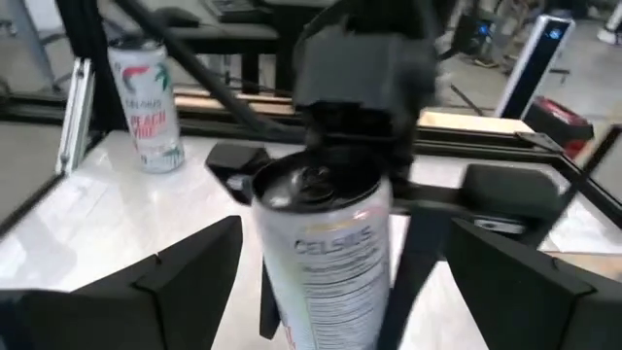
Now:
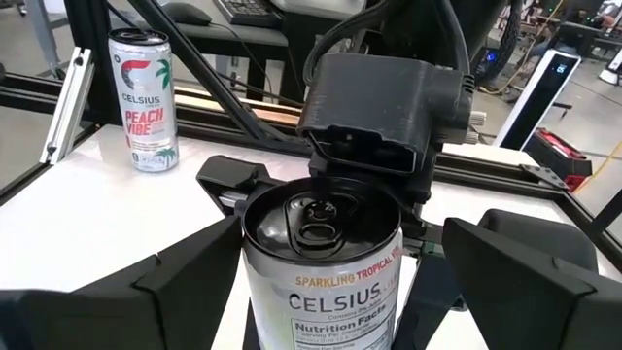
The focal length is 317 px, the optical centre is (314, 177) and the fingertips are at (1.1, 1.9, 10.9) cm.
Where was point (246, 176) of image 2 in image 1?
[249, 157]
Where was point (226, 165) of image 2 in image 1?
[231, 148]
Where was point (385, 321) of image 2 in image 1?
[379, 262]
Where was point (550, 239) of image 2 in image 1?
[523, 185]
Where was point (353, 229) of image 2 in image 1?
[344, 189]
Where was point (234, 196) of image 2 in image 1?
[240, 177]
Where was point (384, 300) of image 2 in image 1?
[376, 243]
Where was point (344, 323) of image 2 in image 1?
[343, 262]
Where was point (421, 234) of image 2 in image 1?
[410, 194]
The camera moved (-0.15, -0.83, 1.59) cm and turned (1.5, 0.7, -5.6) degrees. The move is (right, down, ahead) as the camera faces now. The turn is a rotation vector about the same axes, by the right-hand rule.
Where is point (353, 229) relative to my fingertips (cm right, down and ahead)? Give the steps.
Same point in image 1: (344, 189)
Lens distortion: small
Without the rotation = (344, 189) rotated by (-1.5, -0.7, 5.6) degrees = (338, 200)
Shift in y = 200 - 229 = -29 px
Pixels from centre = 200 - 177 = 23 px
Depth = (focal length * move down - pixels from centre * move ahead) / shift = (317 * (-0.83) - 23 * 1.59) / (-29) = (-263.11 - 36.57) / (-29) = -299.68 / (-29) = 10.3 cm
Right of the camera = (x - centre x) * depth / focal length = (353 - 314) * 10.3 / 317 = 1.3 cm
Down from the camera = (y - centre y) * depth / focal length = (229 - 177) * 10.3 / 317 = 1.7 cm
From the fingertips = (right, down, depth) - fingertips = (1.3, 1.7, 10.3) - (1.1, 1.9, 10.9) = (0.2, -0.2, -0.6) cm
Would the fingertips close on that exact spot? yes
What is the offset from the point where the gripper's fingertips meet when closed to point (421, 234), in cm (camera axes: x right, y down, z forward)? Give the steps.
Same point in image 1: (410, 194)
Lens distortion: small
Without the rotation = (410, 194) rotated by (-1.5, -0.7, 5.6) degrees = (403, 211)
Shift in y = 211 - 234 = -23 px
Pixels from centre = 211 - 177 = 34 px
Depth = (focal length * move down - pixels from centre * move ahead) / shift = (317 * (-0.83) - 34 * 1.59) / (-23) = (-263.11 - 54.06) / (-23) = -317.17 / (-23) = 13.8 cm
Right of the camera = (x - centre x) * depth / focal length = (421 - 314) * 13.8 / 317 = 4.7 cm
Down from the camera = (y - centre y) * depth / focal length = (234 - 177) * 13.8 / 317 = 2.5 cm
From the fingertips = (right, down, depth) - fingertips = (4.7, 2.5, 13.8) - (1.1, 1.9, 10.9) = (3.6, 0.6, 2.9) cm
Would the fingertips close on that exact spot? no
